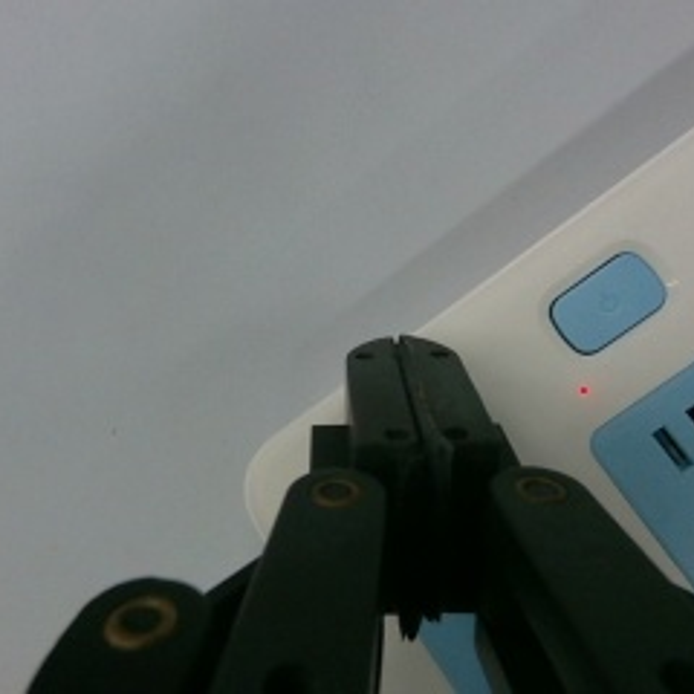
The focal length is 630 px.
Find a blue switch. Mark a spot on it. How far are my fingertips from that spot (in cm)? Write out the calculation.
Where the fingertips would meet: at (400, 389), depth ~ 11.4 cm
Blue switch: at (617, 296), depth ~ 10.5 cm
Forward = object depth - fingertip depth = 10.5 - 11.4 = -0.9 cm
Right of the fingertips ~ 3.6 cm
Down from the fingertips ~ -1.6 cm
Total distance = sqrt(forward**2 + right**2 + down**2) = sqrt((-0.9)**2 + 3.6**2 + (-1.6)**2) = 4.0 cm
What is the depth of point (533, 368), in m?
0.11
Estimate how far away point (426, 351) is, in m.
0.10
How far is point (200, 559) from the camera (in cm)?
14.9
